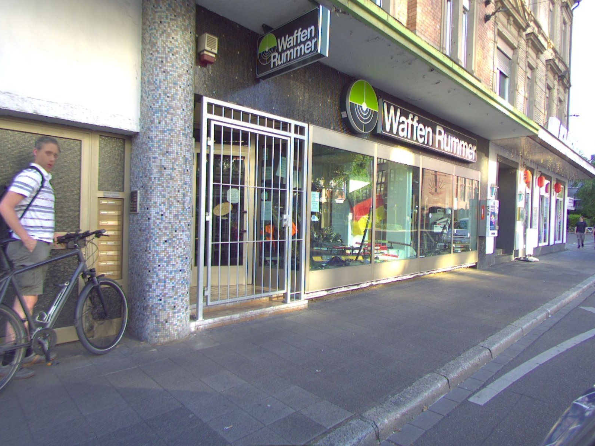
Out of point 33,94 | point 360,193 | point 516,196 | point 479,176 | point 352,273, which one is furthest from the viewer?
point 516,196

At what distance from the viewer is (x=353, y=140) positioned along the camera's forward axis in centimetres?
632

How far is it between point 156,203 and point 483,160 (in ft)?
31.7

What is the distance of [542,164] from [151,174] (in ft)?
54.0

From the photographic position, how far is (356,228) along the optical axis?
792 centimetres

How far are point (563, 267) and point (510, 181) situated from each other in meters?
3.50

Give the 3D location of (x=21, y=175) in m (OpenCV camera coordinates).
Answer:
(-2.31, -0.39, 3.03)

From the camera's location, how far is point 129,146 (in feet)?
13.8

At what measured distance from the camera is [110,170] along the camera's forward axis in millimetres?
4076

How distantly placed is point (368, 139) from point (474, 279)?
4378 millimetres

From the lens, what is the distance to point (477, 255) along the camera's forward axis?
1050 centimetres

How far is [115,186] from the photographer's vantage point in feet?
13.5

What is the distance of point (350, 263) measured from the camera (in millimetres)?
6586

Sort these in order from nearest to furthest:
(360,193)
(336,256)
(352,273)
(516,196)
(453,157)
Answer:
(352,273) < (336,256) < (360,193) < (453,157) < (516,196)

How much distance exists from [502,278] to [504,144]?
200 inches

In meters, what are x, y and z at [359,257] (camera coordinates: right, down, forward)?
(1.15, 0.62, 6.96)

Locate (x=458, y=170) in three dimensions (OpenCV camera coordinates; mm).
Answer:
(4049, -1286, 9384)

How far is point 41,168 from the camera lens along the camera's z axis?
10.6ft

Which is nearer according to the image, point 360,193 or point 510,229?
point 360,193

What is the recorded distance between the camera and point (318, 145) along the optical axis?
18.5ft

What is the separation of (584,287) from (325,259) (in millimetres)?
5966

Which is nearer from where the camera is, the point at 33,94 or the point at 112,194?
the point at 33,94

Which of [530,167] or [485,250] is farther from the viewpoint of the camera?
[530,167]
